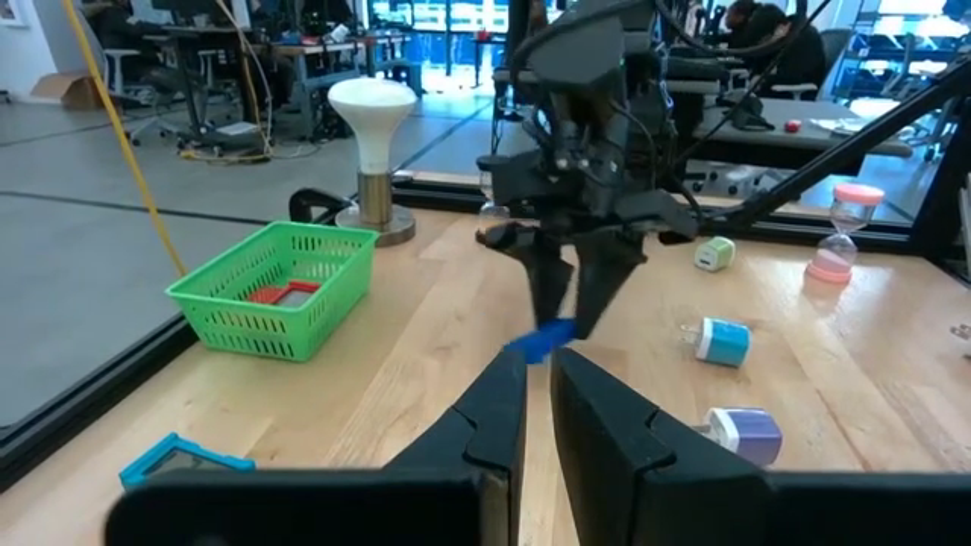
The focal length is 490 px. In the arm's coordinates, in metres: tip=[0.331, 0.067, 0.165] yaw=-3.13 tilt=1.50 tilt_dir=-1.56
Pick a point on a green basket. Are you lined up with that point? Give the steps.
Green basket: pixel (311, 252)
Going straight down, the gripper lands: below the picture
Error right in the picture ≈ -0.182 m
Error up in the picture ≈ 0.353 m
Picture right, in the arm's axes = (cos(yaw), sin(yaw)) = (cos(-3.13), sin(-3.13)) = (-1.000, -0.012)
Picture up, in the arm's axes = (-sin(yaw), cos(yaw)) = (0.012, -1.000)
Move = error right × picture right + error up × picture up = -0.182 × (-1.000, -0.012) + 0.353 × (0.012, -1.000) = (0.186, -0.351) m
New position = tip + move = (0.331, 0.067) + (0.186, -0.351) = (0.517, -0.284) m
Distance to move = √(0.186² + (-0.351)²) = 0.397 m
Lined up (within 0.02 m)? 0.397 ≥ 0.02, so no
